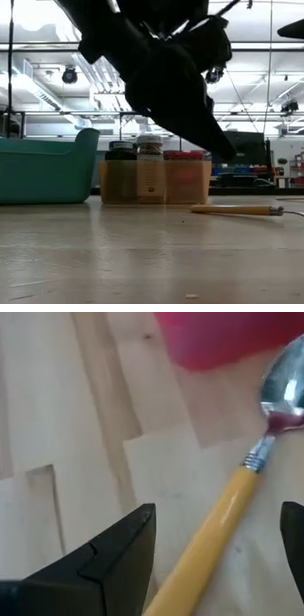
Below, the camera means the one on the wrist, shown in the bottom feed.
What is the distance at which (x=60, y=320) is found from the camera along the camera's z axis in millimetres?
240

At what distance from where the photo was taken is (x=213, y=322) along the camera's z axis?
0.563ft

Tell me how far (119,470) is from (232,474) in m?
0.065

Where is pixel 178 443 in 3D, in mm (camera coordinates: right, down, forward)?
(16, -12, 185)

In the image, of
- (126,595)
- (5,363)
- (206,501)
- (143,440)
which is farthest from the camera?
(5,363)

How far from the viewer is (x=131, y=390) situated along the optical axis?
0.673 ft

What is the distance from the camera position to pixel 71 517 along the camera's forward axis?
18.0cm

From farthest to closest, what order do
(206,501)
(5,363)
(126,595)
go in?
(5,363)
(206,501)
(126,595)

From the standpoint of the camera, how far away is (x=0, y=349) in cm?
23.9

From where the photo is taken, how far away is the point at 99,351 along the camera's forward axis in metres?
0.222

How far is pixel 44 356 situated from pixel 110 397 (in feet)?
0.210

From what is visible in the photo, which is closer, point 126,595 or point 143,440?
point 126,595

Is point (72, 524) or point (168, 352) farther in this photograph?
point (168, 352)

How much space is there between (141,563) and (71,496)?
10.8 centimetres

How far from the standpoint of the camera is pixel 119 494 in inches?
7.08

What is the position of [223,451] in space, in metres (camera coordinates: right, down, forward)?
(0.042, -0.008, 0.178)

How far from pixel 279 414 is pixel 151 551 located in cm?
11.5

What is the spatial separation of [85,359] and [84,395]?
29mm

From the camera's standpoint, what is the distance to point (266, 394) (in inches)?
6.75

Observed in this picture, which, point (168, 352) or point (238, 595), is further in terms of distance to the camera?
point (168, 352)

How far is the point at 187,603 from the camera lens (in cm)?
14.7

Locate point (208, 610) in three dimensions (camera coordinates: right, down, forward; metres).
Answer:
(0.028, 0.072, 0.149)

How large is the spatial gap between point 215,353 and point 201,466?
0.075 metres
